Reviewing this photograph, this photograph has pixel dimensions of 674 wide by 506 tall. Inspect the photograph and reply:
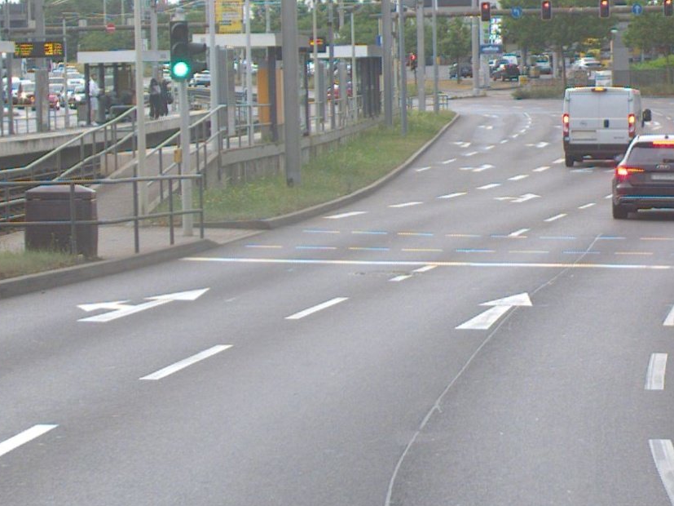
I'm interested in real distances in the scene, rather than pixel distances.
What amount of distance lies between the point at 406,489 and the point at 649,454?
6.42 feet

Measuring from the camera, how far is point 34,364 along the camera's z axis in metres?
19.6

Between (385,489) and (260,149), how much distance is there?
151 feet

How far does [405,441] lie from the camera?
14685mm

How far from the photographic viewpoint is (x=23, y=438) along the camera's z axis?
14976mm

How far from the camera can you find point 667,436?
15.1 m

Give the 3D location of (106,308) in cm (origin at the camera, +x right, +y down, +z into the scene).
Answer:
(-207, 49, 2510)

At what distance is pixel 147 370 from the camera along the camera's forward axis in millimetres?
18937

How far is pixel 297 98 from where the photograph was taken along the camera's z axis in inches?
2660

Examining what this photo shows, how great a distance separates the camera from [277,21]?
205 ft

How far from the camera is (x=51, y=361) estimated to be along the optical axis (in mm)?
19497

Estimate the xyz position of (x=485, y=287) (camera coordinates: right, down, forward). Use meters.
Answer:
(1.55, 0.36, 29.12)

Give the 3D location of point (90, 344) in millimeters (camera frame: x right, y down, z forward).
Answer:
(-1863, 686, 21115)

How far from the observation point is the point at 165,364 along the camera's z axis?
19.5 metres
